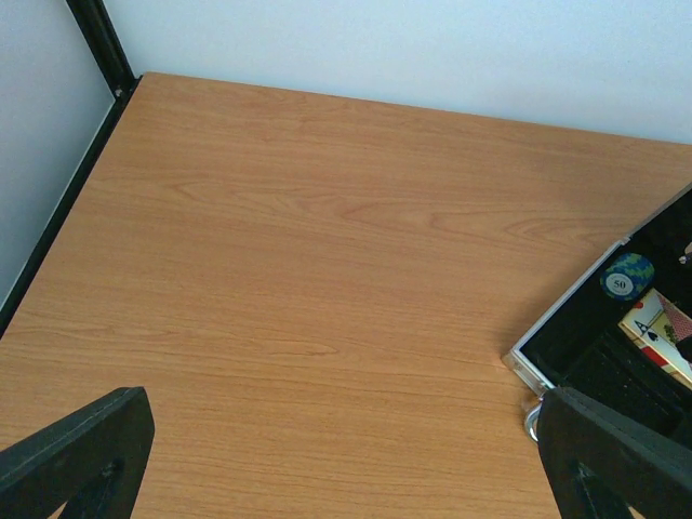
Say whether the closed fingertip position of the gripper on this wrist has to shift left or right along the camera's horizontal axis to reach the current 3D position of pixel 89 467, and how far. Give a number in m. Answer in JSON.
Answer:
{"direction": "left", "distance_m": 0.045}

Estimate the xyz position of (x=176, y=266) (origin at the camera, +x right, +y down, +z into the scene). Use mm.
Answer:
(-177, 5, 453)

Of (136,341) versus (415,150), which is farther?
(415,150)

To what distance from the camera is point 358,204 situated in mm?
512

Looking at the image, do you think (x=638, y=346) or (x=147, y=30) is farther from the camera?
(x=147, y=30)

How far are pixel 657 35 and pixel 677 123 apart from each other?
16.3 centimetres

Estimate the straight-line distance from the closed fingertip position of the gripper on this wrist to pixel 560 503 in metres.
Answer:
0.05

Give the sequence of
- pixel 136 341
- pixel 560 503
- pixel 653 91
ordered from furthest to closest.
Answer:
pixel 653 91, pixel 136 341, pixel 560 503

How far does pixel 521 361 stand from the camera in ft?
1.30

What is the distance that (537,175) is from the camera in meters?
0.56

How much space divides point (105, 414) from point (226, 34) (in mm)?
588

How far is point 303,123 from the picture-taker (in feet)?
1.89

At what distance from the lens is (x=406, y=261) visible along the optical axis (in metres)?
0.48

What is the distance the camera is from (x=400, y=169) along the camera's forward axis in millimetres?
547

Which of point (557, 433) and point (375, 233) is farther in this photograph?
point (375, 233)

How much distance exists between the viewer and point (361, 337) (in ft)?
1.41

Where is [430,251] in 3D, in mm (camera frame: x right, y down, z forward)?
(102, -12, 488)

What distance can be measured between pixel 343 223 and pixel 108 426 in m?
0.43

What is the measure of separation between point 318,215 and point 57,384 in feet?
1.01

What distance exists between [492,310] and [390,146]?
254mm

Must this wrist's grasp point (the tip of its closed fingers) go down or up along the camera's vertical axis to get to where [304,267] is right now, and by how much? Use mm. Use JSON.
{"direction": "up", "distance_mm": 28}

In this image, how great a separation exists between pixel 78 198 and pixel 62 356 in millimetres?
191

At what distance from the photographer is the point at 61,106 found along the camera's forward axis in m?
0.53

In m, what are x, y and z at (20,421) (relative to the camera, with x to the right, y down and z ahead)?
(-0.282, 0.140, 0.367)

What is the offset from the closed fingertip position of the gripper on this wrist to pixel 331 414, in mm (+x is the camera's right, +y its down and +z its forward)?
(-10, 107, 294)

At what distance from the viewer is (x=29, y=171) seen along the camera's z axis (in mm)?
488

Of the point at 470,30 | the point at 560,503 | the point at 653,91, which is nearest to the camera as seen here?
the point at 560,503
